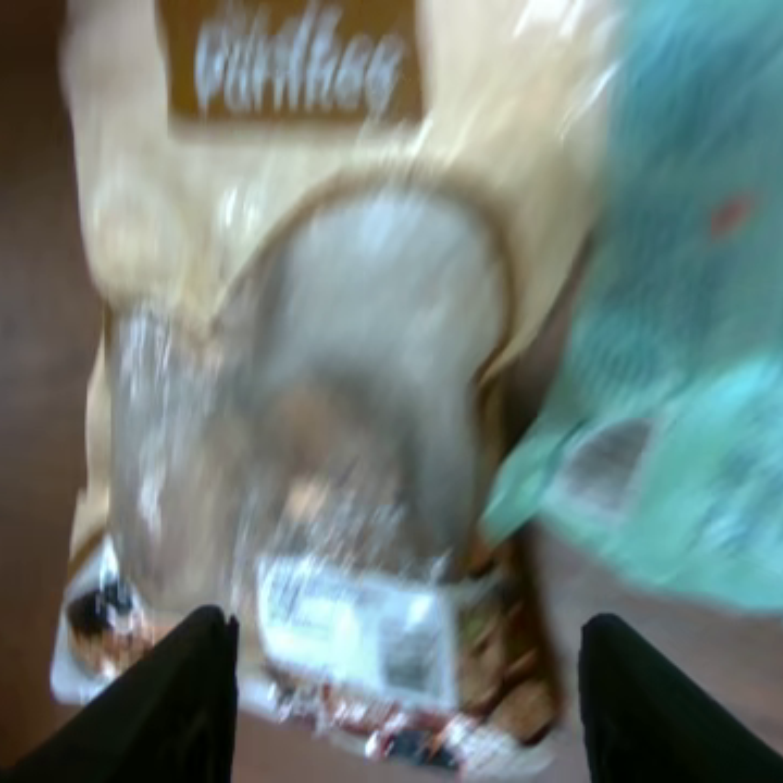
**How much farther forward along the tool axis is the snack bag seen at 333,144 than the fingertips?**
~4.2 inches

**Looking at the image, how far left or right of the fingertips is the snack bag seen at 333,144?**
Left 0.9 inches

